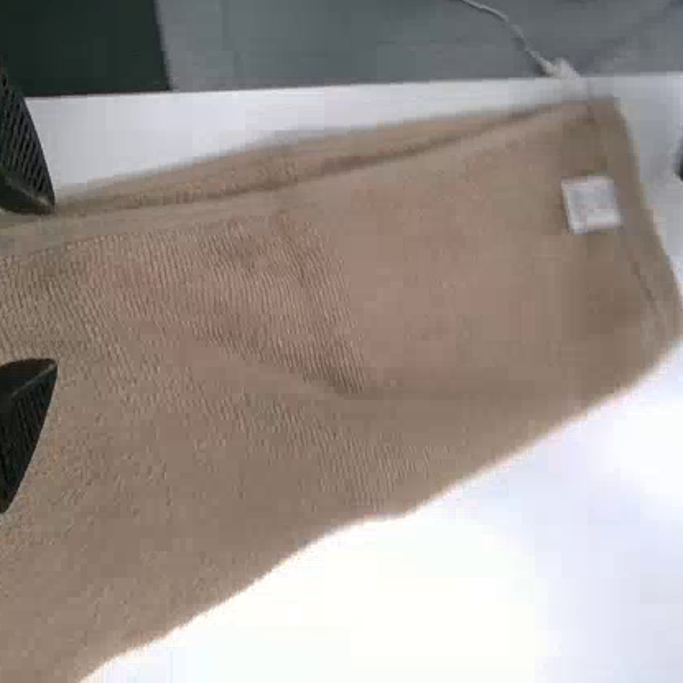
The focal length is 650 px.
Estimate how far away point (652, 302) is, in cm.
37.2
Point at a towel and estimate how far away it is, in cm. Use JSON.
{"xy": [239, 320], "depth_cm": 26.0}
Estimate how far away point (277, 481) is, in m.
0.269
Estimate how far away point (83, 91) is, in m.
0.685
